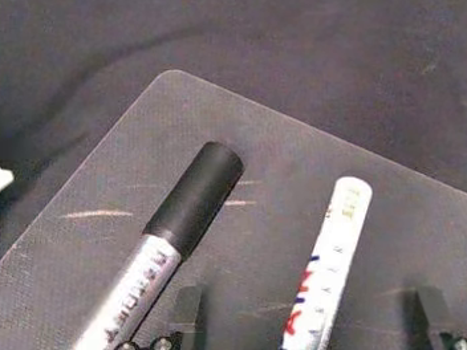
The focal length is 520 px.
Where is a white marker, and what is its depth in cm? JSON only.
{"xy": [321, 264], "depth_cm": 18.9}
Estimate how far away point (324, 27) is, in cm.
27.6
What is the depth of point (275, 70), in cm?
25.7
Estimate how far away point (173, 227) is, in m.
0.191
